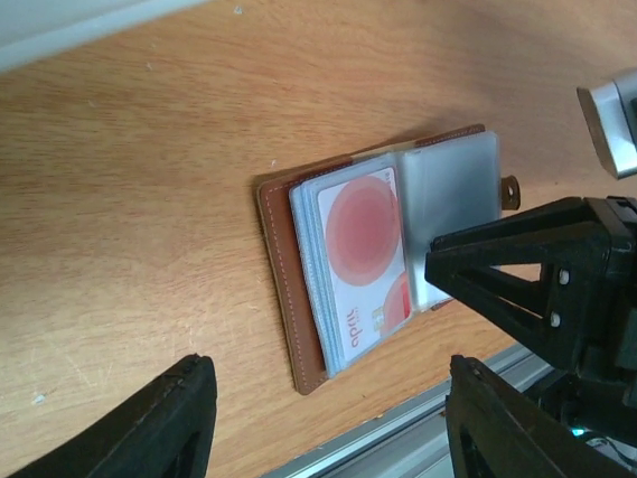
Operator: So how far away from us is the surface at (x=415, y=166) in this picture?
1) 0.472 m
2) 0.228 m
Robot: 2)
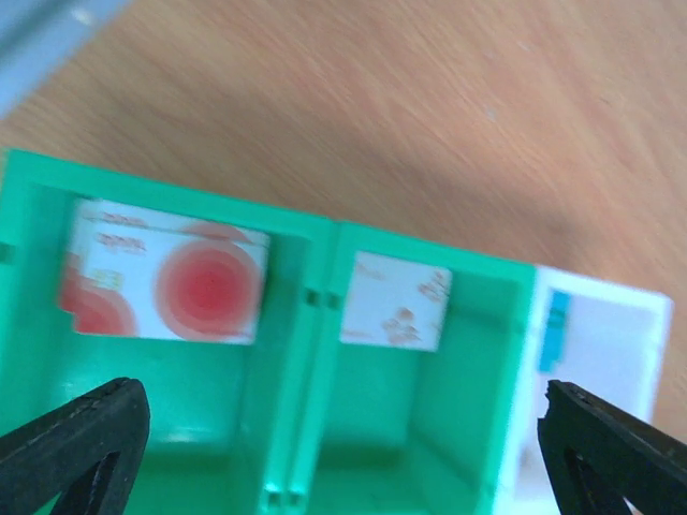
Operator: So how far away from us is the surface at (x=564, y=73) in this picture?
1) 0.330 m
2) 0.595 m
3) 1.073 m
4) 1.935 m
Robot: 1)
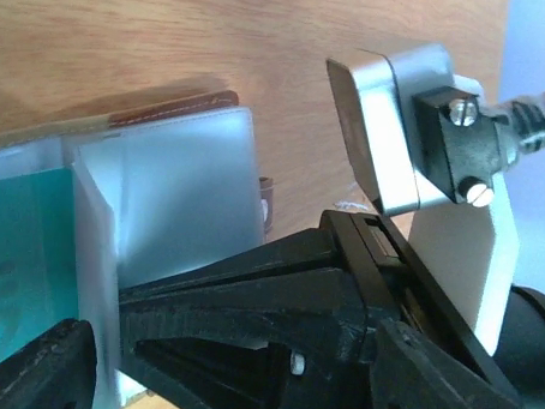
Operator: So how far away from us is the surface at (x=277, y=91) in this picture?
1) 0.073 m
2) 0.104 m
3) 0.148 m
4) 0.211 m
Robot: 4)
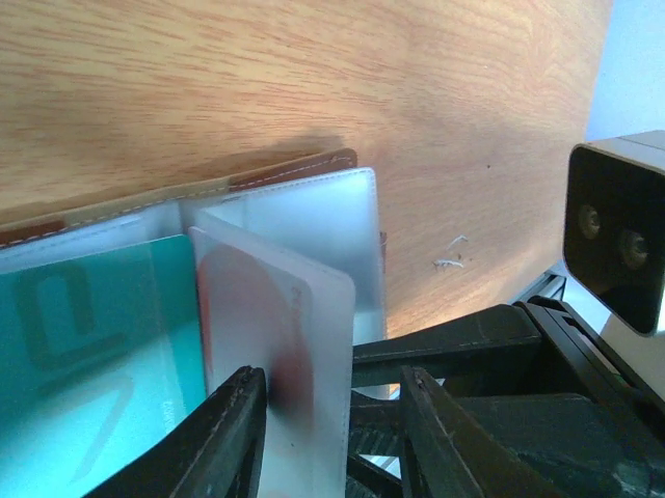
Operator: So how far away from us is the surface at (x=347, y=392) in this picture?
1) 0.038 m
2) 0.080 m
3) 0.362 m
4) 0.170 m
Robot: 2)
